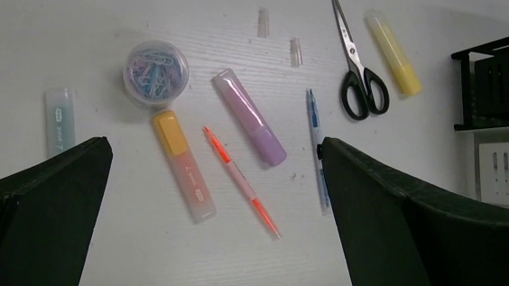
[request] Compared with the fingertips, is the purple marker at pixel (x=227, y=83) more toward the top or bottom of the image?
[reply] top
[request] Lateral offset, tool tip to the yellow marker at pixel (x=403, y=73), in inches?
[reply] right: 9.0
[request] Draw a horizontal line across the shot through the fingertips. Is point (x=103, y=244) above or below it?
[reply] below
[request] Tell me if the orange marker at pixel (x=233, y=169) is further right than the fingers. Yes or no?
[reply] yes
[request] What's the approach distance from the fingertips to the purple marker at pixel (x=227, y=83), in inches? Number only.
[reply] 7.0
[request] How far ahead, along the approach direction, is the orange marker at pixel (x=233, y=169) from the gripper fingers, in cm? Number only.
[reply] 10.3
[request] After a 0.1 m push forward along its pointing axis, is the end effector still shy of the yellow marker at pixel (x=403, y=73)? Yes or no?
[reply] yes
